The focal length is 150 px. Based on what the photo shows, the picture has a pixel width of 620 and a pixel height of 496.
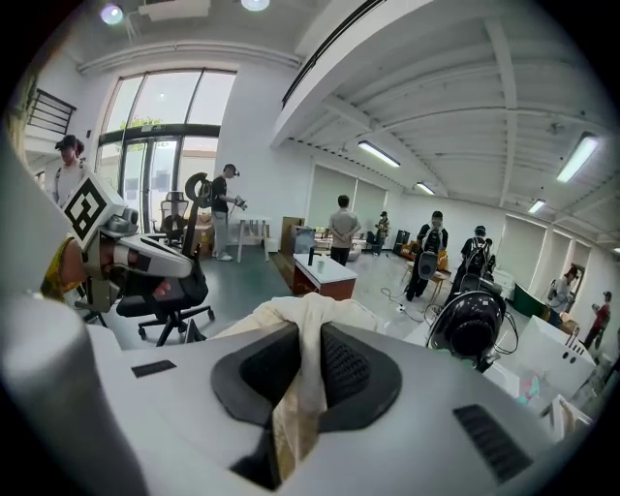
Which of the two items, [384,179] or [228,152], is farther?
[384,179]

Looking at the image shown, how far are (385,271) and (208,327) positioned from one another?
376.9cm

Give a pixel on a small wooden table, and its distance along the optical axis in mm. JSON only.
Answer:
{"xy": [325, 271], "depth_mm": 1278}

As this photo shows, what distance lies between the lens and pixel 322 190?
3.920 meters

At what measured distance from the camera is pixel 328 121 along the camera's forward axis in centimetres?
207.0

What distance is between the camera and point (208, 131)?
2340 millimetres

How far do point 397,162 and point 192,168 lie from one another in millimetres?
4539

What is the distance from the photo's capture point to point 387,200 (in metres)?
5.105

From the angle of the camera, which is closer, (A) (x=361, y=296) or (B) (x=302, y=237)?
(A) (x=361, y=296)

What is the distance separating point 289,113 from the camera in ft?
5.712

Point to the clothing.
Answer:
(300, 320)

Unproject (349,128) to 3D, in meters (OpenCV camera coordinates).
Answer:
(0.685, -2.222, 2.188)

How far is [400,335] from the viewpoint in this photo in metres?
1.498

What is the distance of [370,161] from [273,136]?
264.5 centimetres

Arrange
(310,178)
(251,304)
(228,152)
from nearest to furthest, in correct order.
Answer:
(251,304)
(228,152)
(310,178)

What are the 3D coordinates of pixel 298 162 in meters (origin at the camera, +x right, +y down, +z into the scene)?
(-0.327, -2.179, 3.332)

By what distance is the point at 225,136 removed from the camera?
2409 millimetres

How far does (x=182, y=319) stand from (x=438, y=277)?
158.40 inches

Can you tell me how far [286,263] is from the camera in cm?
275.1
